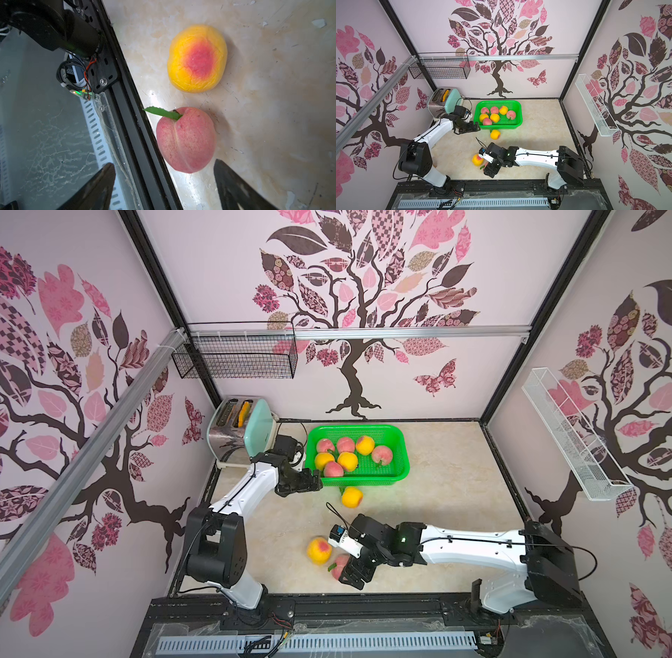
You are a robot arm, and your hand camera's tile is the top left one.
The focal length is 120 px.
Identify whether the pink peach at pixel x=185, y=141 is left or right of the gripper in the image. Right for the pink peach at pixel x=185, y=141.
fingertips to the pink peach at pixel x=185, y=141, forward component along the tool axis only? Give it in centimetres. Roughly 3.0cm ahead of the tips.
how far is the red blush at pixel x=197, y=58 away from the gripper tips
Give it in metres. 0.102m, roughly.
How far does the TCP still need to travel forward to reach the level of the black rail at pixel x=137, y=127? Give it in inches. 4.6in.
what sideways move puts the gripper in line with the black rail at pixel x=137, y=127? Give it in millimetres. Looks like 52mm left.
